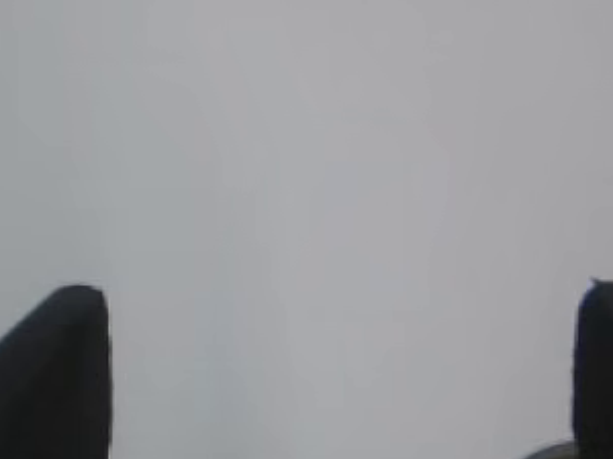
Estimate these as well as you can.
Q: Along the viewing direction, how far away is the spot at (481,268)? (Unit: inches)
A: It's 15.0 inches away.
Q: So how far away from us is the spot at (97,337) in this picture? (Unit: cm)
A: Its depth is about 11.4 centimetres.
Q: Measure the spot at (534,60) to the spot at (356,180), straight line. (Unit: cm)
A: The distance is about 10.4 centimetres.
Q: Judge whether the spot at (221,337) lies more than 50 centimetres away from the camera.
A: No.
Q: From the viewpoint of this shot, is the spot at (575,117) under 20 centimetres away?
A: No.
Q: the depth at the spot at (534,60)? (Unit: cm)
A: About 43.6 centimetres from the camera.
